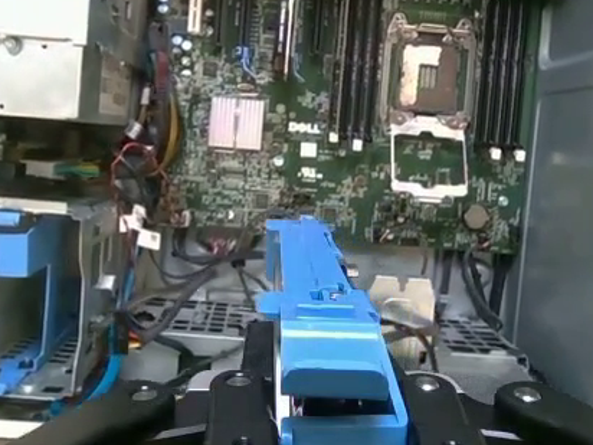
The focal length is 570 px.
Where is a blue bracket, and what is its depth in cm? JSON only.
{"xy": [334, 357], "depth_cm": 10.6}
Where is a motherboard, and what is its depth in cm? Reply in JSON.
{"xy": [350, 36], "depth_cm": 48.0}
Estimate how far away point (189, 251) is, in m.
0.499
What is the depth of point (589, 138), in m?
0.400
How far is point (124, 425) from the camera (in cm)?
9.9
